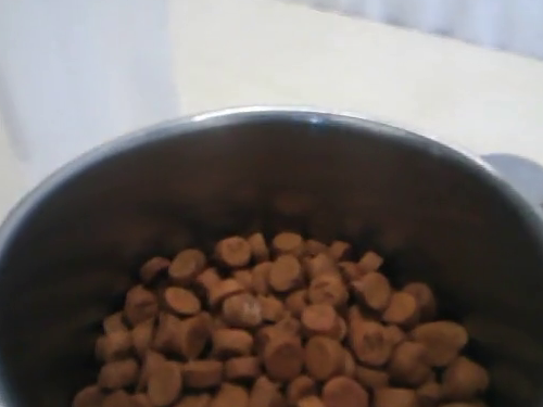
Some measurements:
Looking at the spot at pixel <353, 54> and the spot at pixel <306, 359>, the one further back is the spot at pixel <353, 54>.
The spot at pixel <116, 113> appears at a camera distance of 201 millimetres.
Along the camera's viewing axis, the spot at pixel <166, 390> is 74 millimetres out.
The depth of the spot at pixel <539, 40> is 389 millimetres.
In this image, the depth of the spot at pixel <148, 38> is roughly 195 millimetres.
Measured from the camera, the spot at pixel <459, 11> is 419 millimetres away.
